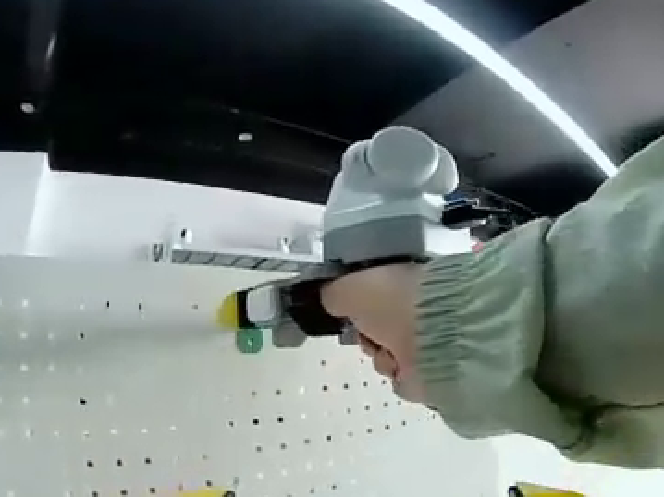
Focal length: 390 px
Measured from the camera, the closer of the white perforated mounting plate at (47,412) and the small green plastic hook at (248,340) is the white perforated mounting plate.
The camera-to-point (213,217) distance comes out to 2988 mm.
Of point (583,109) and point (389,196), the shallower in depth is point (389,196).
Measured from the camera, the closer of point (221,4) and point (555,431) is point (555,431).
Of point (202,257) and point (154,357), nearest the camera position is point (154,357).
